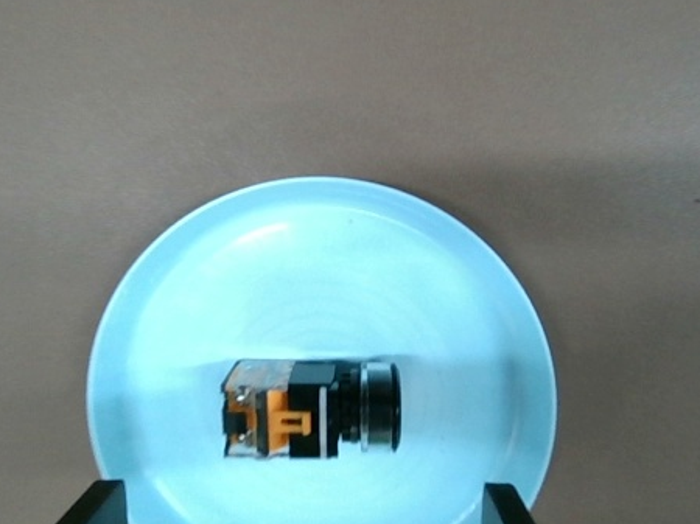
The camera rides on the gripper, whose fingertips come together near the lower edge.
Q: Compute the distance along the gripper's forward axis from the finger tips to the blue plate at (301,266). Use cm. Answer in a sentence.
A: In the gripper's forward direction, the gap from the tips to the blue plate at (301,266) measures 8.3 centimetres.
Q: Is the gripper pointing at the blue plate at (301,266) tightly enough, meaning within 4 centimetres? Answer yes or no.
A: No
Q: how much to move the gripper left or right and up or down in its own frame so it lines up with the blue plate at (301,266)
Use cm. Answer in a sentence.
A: To center the blue plate at (301,266) on the tool axis, the gripper moves 0.6 centimetres left and 6.4 centimetres up.
